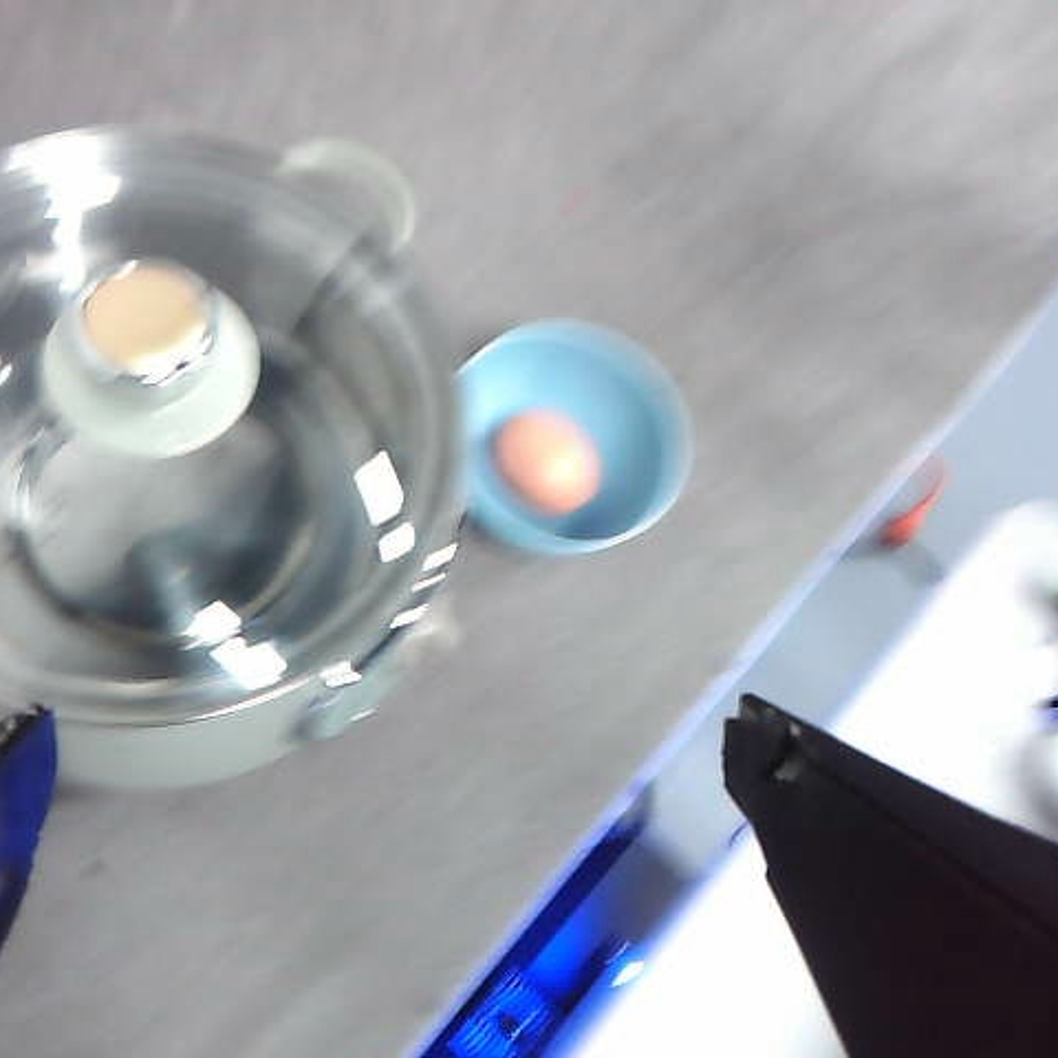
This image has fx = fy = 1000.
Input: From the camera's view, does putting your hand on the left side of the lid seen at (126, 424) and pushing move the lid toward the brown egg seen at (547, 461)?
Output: Yes
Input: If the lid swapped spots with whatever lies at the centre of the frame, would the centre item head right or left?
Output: Left
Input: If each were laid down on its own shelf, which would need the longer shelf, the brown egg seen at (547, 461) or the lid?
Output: The lid
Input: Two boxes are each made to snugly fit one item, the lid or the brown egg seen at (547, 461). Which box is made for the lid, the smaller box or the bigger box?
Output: The bigger box
